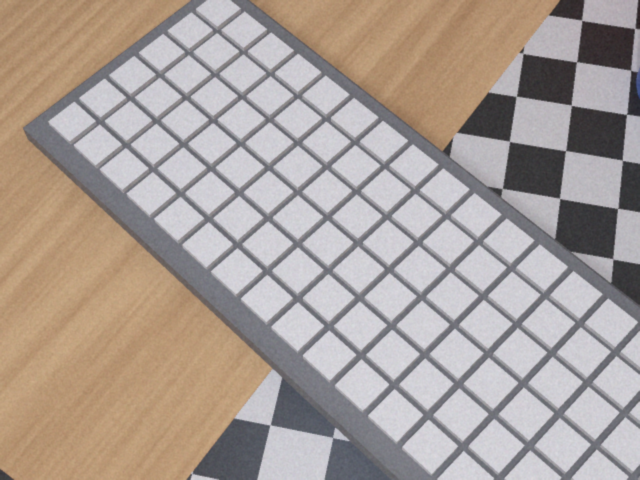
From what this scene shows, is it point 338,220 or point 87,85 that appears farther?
point 87,85

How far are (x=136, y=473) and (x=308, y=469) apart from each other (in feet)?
0.236

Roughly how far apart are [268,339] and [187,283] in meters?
0.047

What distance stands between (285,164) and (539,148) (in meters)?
0.125

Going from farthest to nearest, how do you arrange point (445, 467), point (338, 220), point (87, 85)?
1. point (87, 85)
2. point (338, 220)
3. point (445, 467)

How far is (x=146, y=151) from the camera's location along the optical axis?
514mm

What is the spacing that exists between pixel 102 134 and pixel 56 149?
0.023m

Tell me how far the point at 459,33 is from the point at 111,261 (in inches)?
8.38

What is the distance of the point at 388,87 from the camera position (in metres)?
0.550

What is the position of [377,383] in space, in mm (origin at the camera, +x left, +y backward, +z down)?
(-24, -458, 60)

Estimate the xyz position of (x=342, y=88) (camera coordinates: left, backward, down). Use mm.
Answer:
(-11, -533, -74)

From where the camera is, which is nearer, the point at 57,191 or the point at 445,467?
the point at 445,467

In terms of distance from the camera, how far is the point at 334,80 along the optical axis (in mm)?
536

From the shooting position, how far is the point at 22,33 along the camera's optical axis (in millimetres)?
569

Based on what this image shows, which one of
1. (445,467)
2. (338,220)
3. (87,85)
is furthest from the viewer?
(87,85)

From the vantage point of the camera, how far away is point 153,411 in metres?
0.472

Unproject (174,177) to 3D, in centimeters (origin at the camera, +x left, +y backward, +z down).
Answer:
(6.7, -50.7, -2.9)

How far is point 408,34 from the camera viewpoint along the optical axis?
1.857 ft

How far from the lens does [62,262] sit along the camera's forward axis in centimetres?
50.6

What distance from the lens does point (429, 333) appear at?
0.469 metres

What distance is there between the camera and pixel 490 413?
0.455m

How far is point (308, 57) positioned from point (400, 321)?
14.9cm

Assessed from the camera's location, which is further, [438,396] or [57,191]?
[57,191]
